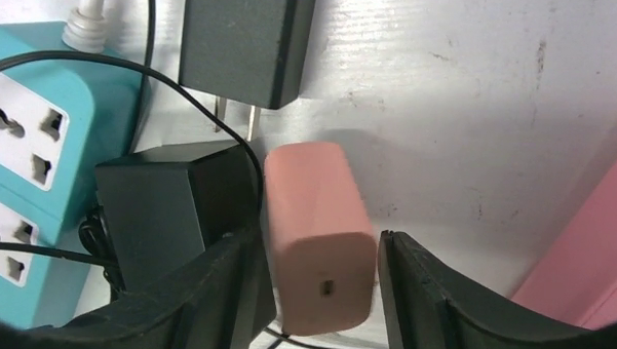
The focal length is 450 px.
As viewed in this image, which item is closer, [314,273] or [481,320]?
[481,320]

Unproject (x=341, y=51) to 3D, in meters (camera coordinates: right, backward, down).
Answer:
(0.011, -0.152, -0.042)

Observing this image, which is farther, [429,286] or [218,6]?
[218,6]

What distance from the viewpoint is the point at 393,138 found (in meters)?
0.157

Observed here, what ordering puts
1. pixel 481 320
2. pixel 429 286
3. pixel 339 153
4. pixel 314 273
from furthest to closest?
pixel 339 153
pixel 314 273
pixel 429 286
pixel 481 320

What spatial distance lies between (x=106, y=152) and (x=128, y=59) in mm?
37

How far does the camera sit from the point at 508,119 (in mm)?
145

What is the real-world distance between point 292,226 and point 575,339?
82 mm

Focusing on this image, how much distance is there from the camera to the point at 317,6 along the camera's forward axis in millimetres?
149

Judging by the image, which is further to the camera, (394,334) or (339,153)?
(339,153)

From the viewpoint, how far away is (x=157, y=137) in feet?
0.589

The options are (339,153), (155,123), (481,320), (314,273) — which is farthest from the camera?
(155,123)

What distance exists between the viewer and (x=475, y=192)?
15.6 centimetres

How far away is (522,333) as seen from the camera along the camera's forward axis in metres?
0.061

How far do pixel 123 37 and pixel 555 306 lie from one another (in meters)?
0.175

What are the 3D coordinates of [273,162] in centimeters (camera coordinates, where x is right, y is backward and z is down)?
(-1.1, -14.0, -0.4)

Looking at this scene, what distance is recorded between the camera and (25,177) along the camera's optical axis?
165 mm

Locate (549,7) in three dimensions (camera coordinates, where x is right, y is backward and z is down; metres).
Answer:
(0.073, -0.132, -0.051)

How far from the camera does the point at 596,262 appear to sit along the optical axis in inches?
4.60

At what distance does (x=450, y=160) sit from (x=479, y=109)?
2.0 cm

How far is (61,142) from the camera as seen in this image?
0.156m

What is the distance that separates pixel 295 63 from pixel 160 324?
9.5cm
